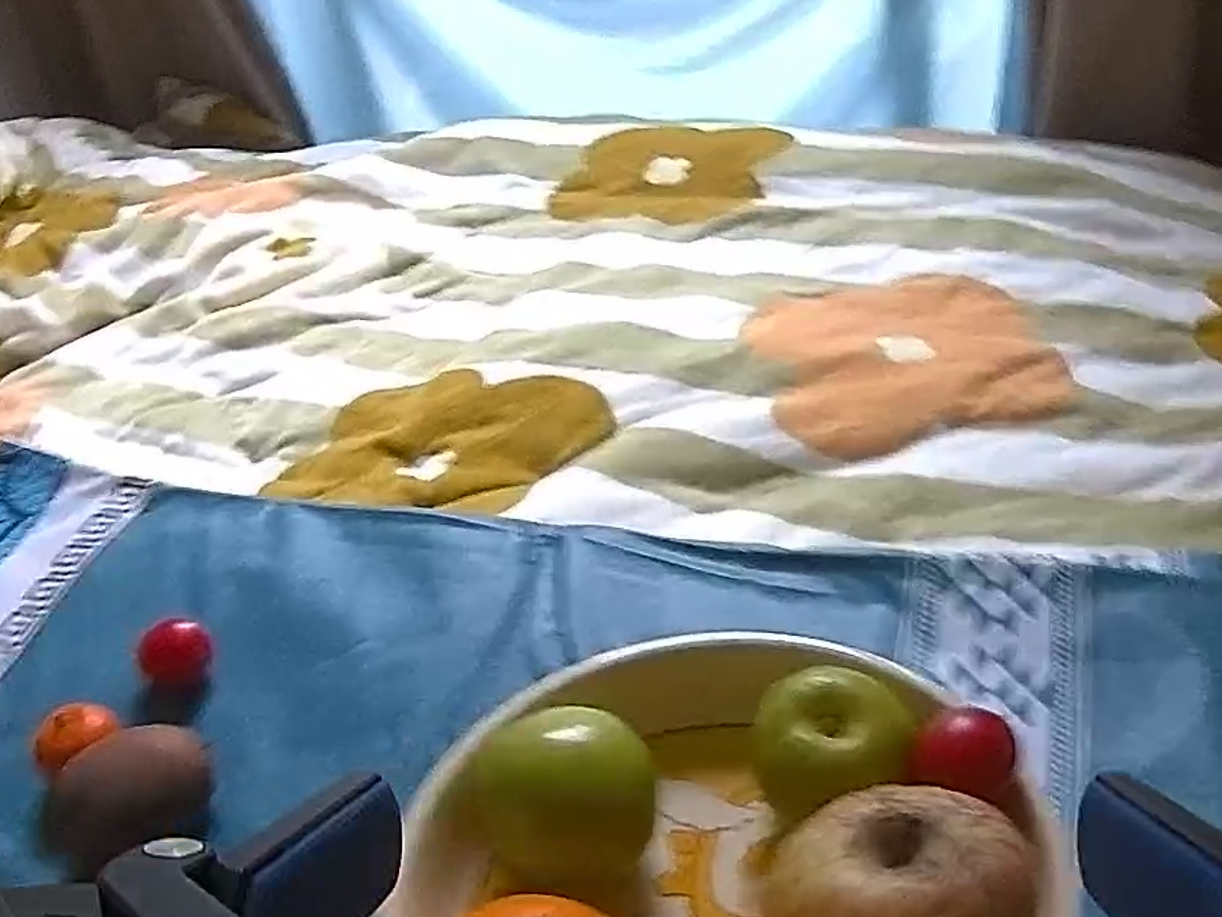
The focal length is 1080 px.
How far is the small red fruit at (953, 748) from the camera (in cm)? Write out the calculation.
Real span ≈ 3.1 cm
Opposite edges: (918, 738), (1018, 766)
Span in the image = sqrt((1018 - 918)^2 + (766 - 738)^2) = 104 px
Distance = focal length * real span / span in the image = 1080 * 3.1 / 104 = 32.2 cm
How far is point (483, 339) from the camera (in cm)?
97.3
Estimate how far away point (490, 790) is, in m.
0.305
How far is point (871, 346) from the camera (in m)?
0.910
